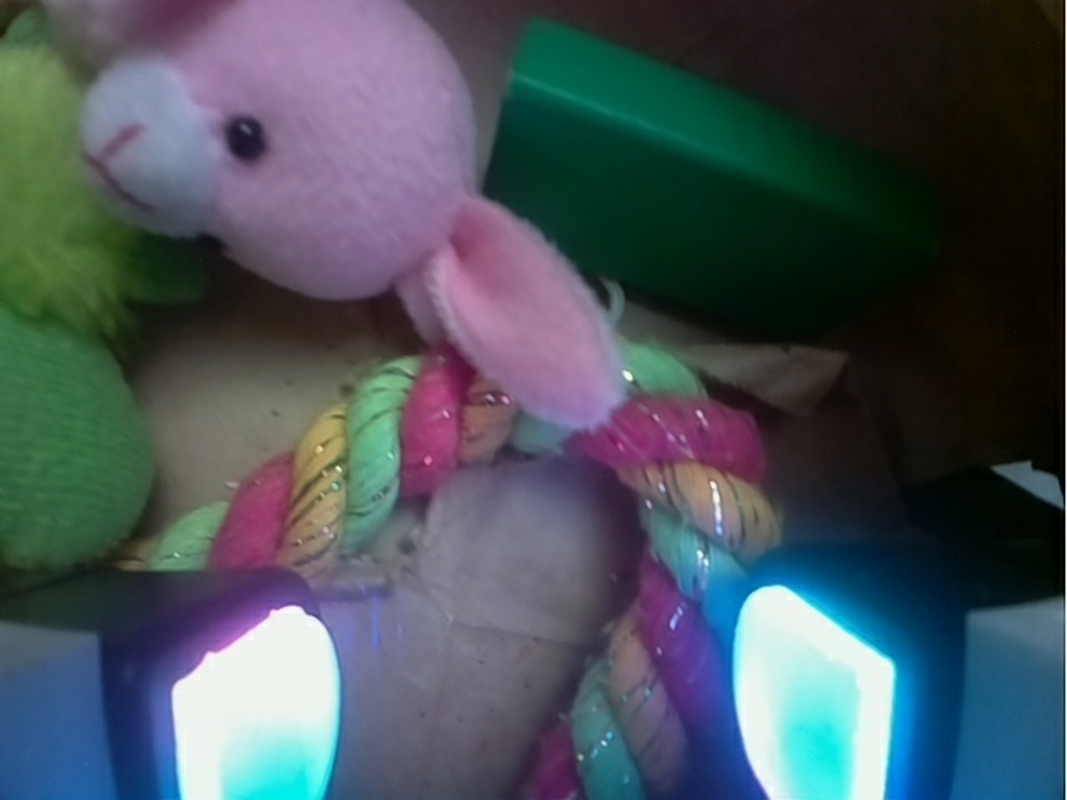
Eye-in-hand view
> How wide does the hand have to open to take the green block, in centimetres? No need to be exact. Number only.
3
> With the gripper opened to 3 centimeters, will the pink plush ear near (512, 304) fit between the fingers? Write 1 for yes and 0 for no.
1
